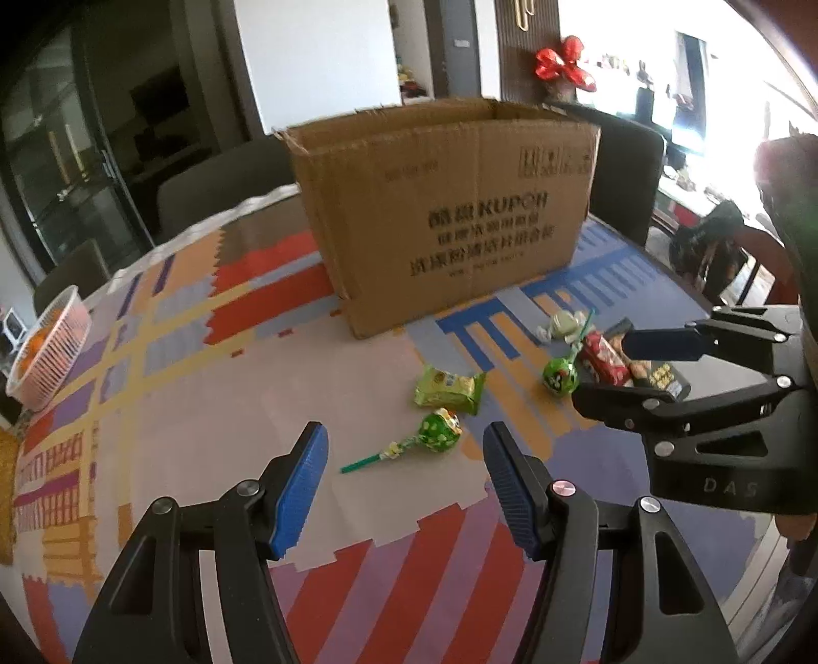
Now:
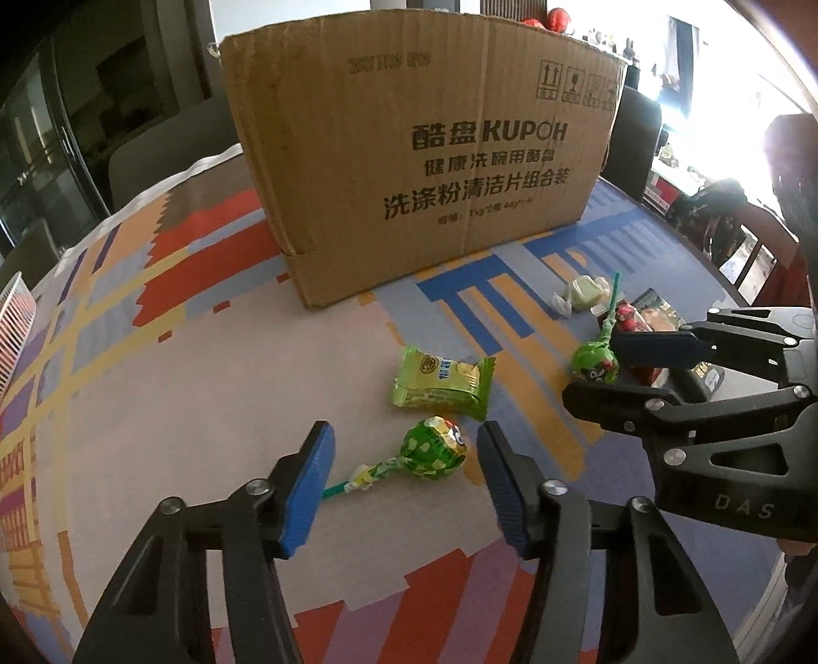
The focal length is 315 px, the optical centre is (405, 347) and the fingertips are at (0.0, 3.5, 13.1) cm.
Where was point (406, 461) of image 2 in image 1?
[421, 437]
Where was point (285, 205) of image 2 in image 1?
[343, 268]
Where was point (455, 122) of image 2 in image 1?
[457, 206]
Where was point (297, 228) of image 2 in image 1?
[351, 282]
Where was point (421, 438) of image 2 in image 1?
[432, 421]
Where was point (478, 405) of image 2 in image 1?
[472, 404]
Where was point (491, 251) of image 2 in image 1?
[493, 294]
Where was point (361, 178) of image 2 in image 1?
[395, 250]
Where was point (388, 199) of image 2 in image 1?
[413, 262]
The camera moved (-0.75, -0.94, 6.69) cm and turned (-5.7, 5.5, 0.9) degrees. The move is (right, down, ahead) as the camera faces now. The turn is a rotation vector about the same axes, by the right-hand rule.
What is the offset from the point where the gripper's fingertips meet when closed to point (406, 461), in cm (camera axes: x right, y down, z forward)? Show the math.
Same point in image 1: (421, 437)
Lens distortion: small
With the camera's turn undone = (421, 437) rotated by (5.7, -5.5, -0.9) degrees = (392, 404)
Shift in y = 404 - 461 = -57 px
Pixels from centre = 404 - 347 = 57 px
Depth = (focal length * move down - pixels from centre * move ahead) / shift = (315 * (-0.94) - 57 * 6.69) / (-57) = (-296.1 - 381.33) / (-57) = -677.43 / (-57) = 11.9 cm
Right of the camera: about 0.0 cm
Down from the camera: about 4.5 cm
Offset = (right, down, depth) - fingertips = (0.0, 4.5, 11.9) - (0.0, 3.5, 13.1) = (0.0, 1.0, -1.2) cm
Would closing now pinch that exact spot? yes
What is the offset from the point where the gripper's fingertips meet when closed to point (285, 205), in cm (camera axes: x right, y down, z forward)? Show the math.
Same point in image 1: (343, 268)
Lens distortion: too large to triangulate
Depth: about 11.4 cm
Right of the camera: about -5.0 cm
Down from the camera: about -5.9 cm
Offset = (right, down, depth) - fingertips = (-5.0, -5.9, 11.4) - (0.0, 3.5, 13.1) = (-5.0, -9.4, -1.7) cm
Would closing now pinch that exact spot? no
